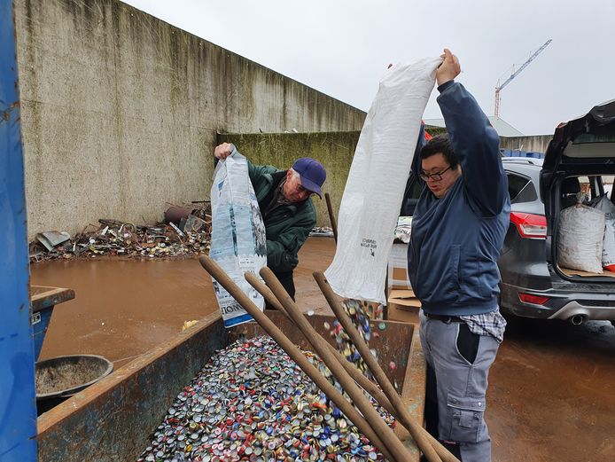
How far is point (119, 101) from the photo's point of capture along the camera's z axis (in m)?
7.92

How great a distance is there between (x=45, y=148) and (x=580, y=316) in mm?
7590

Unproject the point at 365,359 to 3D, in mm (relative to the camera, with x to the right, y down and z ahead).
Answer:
(202, 446, 1420)

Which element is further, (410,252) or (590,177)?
(590,177)

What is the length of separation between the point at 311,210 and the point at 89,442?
1.95 m

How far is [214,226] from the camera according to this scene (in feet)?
7.33

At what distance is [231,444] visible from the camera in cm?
178

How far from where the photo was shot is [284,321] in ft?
9.08

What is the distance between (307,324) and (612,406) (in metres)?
2.86

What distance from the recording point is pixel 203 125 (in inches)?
398

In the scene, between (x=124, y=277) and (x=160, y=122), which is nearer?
(x=124, y=277)

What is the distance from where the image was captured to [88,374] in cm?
248

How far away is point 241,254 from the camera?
84.7 inches

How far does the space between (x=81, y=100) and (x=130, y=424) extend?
7.01 meters

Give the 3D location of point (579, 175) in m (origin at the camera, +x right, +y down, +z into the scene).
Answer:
(2.37, -0.49, 3.55)

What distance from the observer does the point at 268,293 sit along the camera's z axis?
142 cm

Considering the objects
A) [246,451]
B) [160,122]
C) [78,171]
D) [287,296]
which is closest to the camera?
[287,296]

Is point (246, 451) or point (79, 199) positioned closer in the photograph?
point (246, 451)

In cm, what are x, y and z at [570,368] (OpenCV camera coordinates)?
(221, 115, 343)

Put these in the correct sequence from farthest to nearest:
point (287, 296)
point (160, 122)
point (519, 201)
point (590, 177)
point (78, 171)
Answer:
point (160, 122), point (78, 171), point (590, 177), point (519, 201), point (287, 296)

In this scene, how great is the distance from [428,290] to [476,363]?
35cm

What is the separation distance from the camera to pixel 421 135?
1.96m

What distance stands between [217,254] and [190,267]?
475cm
